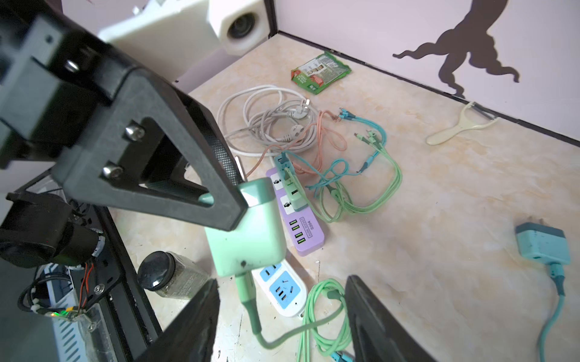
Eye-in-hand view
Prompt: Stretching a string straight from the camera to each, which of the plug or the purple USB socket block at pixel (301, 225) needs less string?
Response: the plug

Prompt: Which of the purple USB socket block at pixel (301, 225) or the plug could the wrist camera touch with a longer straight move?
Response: the purple USB socket block

